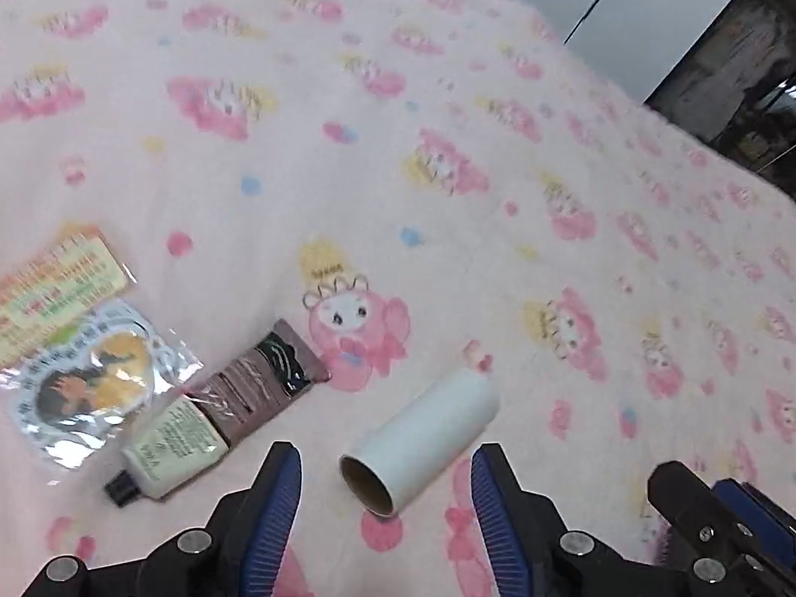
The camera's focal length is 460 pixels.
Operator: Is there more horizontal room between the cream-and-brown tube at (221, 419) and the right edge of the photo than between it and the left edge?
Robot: yes
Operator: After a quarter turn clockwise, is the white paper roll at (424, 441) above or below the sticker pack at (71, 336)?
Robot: below
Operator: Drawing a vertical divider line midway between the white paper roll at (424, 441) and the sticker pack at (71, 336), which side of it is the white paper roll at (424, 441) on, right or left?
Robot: right
